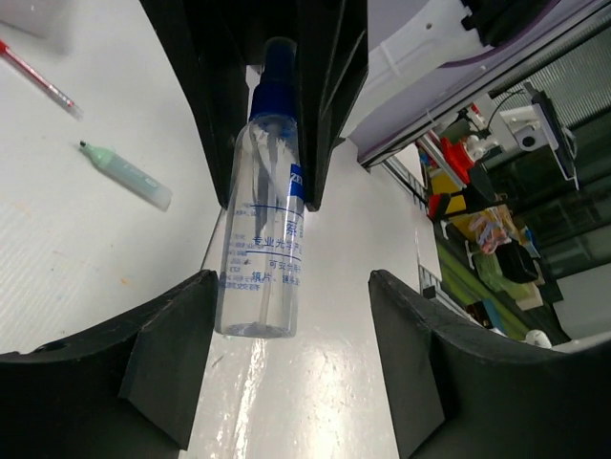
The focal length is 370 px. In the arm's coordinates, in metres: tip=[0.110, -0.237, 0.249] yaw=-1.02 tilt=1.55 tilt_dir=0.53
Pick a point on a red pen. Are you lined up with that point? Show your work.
Red pen: at (58, 96)
Going straight down, the gripper lands at: (293, 275)
Gap right in the picture ≈ -0.120 m
Gap up in the picture ≈ 0.265 m
Picture right, in the arm's axes = (cos(yaw), sin(yaw)) = (cos(-1.02), sin(-1.02)) = (0.523, -0.852)
Picture up, in the arm's axes = (-sin(yaw), cos(yaw)) = (0.852, 0.523)
Move = gap right × picture right + gap up × picture up = -0.120 × (0.523, -0.852) + 0.265 × (0.852, 0.523) = (0.163, 0.241) m
Target = tip + move = (0.110, -0.237) + (0.163, 0.241) = (0.273, 0.004) m
Length of the move = √(0.163² + 0.241²) = 0.291 m
Lined up (within 0.02 m)? 0.291 ≥ 0.02, so no
